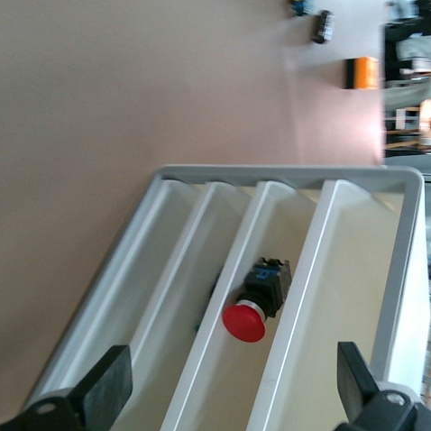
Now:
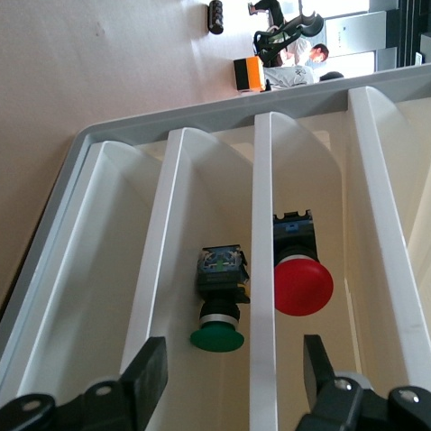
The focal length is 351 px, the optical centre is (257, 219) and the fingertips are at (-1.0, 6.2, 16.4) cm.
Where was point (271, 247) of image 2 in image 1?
[226, 292]
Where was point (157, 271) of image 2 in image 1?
[167, 284]
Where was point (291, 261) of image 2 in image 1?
[240, 306]
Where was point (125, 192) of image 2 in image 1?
[183, 212]
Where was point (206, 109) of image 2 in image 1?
[231, 171]
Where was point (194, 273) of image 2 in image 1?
[210, 281]
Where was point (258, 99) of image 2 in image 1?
[266, 170]
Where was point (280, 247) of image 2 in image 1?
[248, 289]
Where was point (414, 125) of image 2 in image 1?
[388, 211]
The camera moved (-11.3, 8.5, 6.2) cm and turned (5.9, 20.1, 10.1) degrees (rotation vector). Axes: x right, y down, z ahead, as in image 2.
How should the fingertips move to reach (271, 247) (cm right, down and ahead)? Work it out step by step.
Match in image 1: (226, 292)
Lens distortion: small
Without the rotation = (226, 292) rotated by (-5.9, -20.1, -10.1) degrees = (109, 356)
Disparity in x = 109 - 271 = -162 px
Pixels from centre = 109 - 257 = -148 px
Depth = (focal length · move right - pixels from centre · move ahead) / disparity = (351 · (-11.3) - (-148) · 6.2) / (-162) = (-3966.3 - (-917.6)) / (-162) = -3048.7 / (-162) = 18.8 cm
Right of the camera = (x - centre x) · depth / focal length = (271 - 257) · 18.8 / 351 = 0.7 cm
Down from the camera = (y - centre y) · depth / focal length = (247 - 219) · 18.8 / 351 = 1.5 cm
Offset = (right, down, depth) - fingertips = (0.7, 1.5, 18.8) - (-1.0, 6.2, 16.4) = (1.7, -4.7, 2.4) cm
Between the fingers? no
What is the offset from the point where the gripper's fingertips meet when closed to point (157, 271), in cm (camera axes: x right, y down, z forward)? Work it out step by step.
Match in image 1: (167, 284)
Lens distortion: small
Without the rotation = (167, 284) rotated by (-5.9, -20.1, -10.1) degrees = (31, 367)
Disparity in x = 31 - 157 = -126 px
Pixels from centre = 31 - 257 = -226 px
Depth = (focal length · move right - pixels from centre · move ahead) / disparity = (351 · (-11.3) - (-226) · 6.2) / (-126) = (-3966.3 - (-1401.2)) / (-126) = -2565.1 / (-126) = 20.4 cm
Right of the camera = (x - centre x) · depth / focal length = (157 - 257) · 20.4 / 351 = -5.8 cm
Down from the camera = (y - centre y) · depth / focal length = (271 - 219) · 20.4 / 351 = 3.0 cm
Offset = (right, down, depth) - fingertips = (-5.8, 3.0, 20.4) - (-1.0, 6.2, 16.4) = (-4.8, -3.2, 4.0) cm
Between the fingers? no
